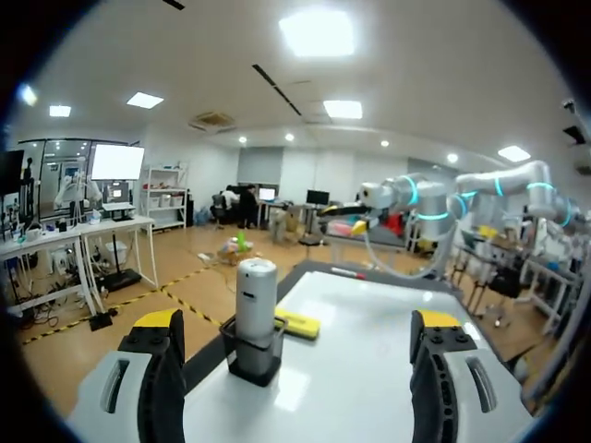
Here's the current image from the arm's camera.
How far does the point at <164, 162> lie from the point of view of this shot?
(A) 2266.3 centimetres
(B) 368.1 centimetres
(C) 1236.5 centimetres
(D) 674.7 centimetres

B

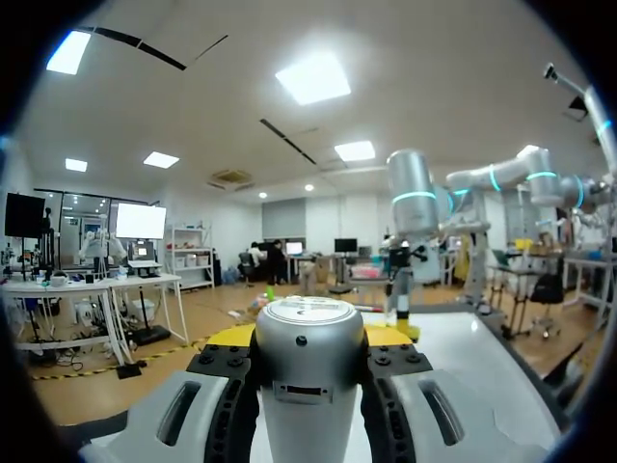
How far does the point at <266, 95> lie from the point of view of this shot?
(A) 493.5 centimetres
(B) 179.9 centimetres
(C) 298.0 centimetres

B

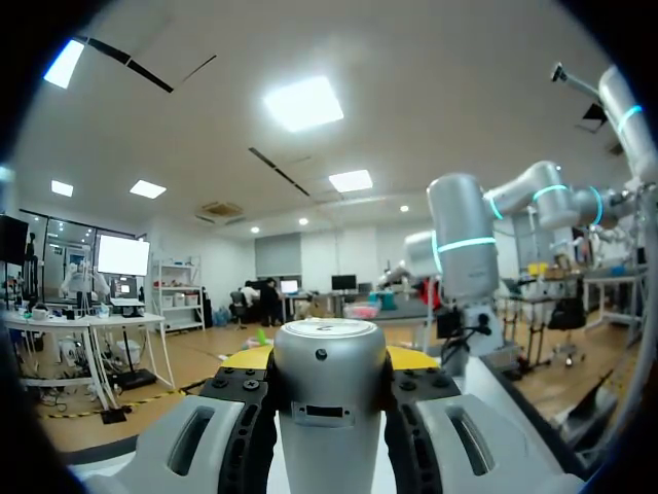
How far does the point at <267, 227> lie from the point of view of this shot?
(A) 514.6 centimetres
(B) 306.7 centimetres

A

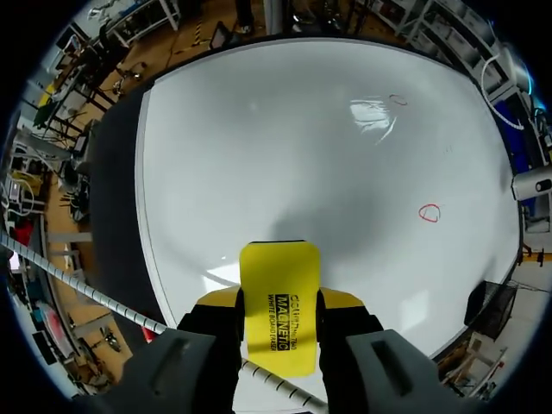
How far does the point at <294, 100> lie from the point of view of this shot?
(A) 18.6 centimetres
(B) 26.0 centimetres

A

